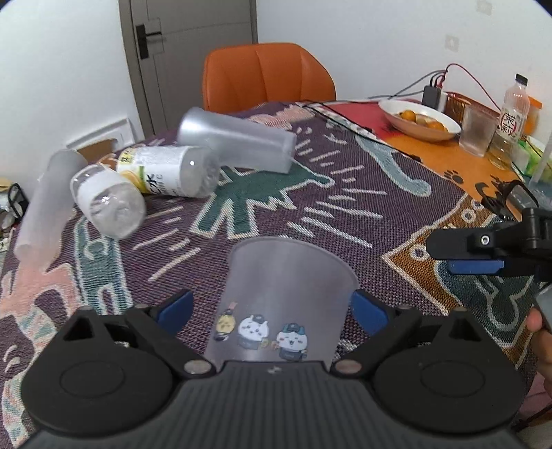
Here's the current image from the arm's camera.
Measured from the camera, the fruit bowl at (419, 119) is 46 cm away.
Measured from the camera, the orange chair at (267, 74) is 73 cm away.
Measured from the camera, the grey tumbler at (238, 140) is 31 cm away.
Measured from the camera, the spot at (463, 146) is 42 cm away.
Measured from the camera, the spot at (489, 288) is 18 cm away.
Measured from the camera, the spot at (338, 199) is 28 cm away.
The z-distance from the camera to the spot at (461, 91) is 56 cm.
From the viewpoint of this photo, the spot at (254, 36) is 135 cm away.
